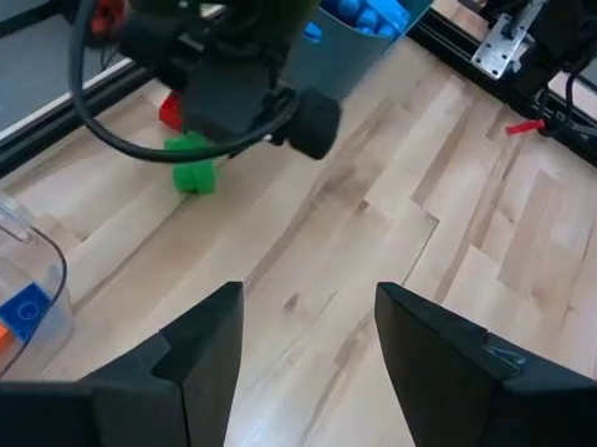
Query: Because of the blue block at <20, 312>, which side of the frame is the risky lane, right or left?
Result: left
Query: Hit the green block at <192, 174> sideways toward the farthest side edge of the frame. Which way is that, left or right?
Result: right
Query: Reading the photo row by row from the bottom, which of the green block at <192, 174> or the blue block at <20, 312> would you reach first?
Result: the blue block
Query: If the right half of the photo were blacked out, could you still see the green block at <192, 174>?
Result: yes
